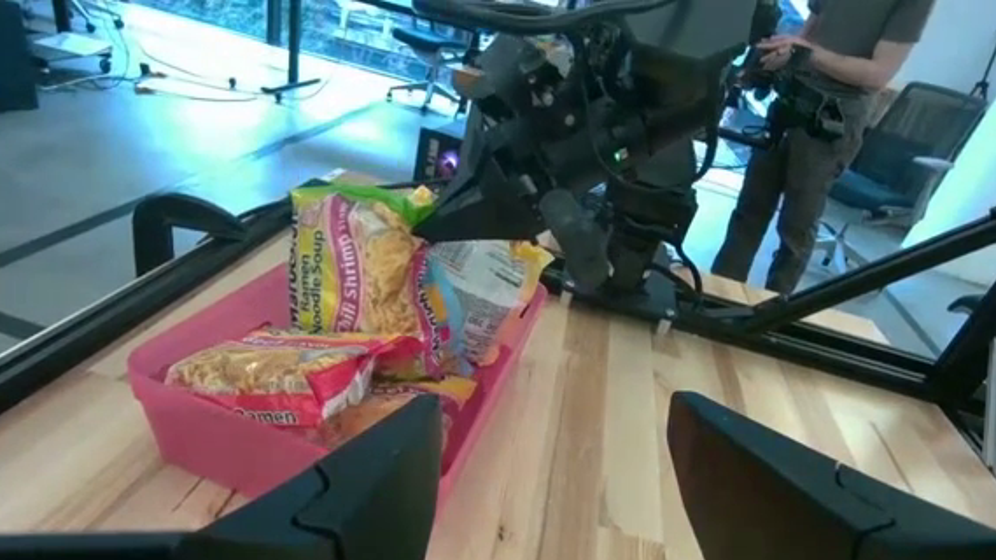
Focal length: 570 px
### Between the red tray at (231, 448) and the image centre, which has the smaller pixel x-coordinate, the object or the centre?
the object

### With the picture turned half a revolution, where would the gripper lie relative to the ramen packet at (371, 287), left or right?
left

### When the red tray at (231, 448) is dragged toward the photo's centre, which side of it leads, right or left?
right

